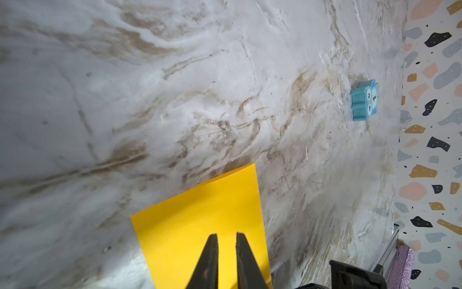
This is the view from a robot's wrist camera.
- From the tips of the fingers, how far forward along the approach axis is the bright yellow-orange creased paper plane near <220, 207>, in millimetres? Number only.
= 36
